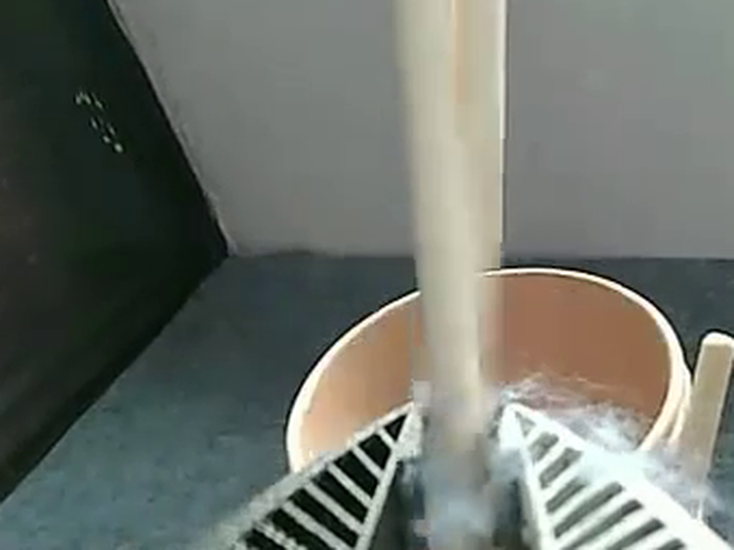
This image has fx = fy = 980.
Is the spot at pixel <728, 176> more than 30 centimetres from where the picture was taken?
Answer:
yes
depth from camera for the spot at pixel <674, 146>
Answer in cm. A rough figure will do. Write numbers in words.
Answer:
forty-eight centimetres
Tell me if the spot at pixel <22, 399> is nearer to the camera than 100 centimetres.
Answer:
yes
